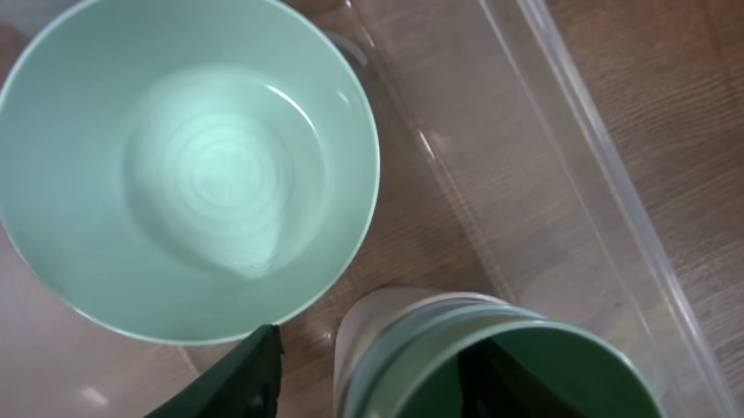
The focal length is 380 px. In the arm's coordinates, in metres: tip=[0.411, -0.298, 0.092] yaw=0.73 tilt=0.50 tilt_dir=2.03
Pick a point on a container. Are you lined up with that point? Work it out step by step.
Container: at (505, 173)
Spot straight below the gripper: (342, 279)
Offset right in the image ≈ 0.088 m
Offset up in the image ≈ 0.058 m
Image right, in the arm's axes = (cos(yaw), sin(yaw)) = (cos(0.73), sin(0.73)) = (0.745, 0.667)
Image up, in the arm's axes = (-sin(yaw), cos(yaw)) = (-0.667, 0.745)
Move = offset right × image right + offset up × image up = 0.088 × (0.745, 0.667) + 0.058 × (-0.667, 0.745) = (0.027, 0.102) m
Target = tip + move = (0.411, -0.298) + (0.027, 0.102) = (0.438, -0.196) m
Distance to move = √(0.027² + 0.102²) = 0.106 m
Lined up (within 0.02 m)? 0.106 ≥ 0.02, so no
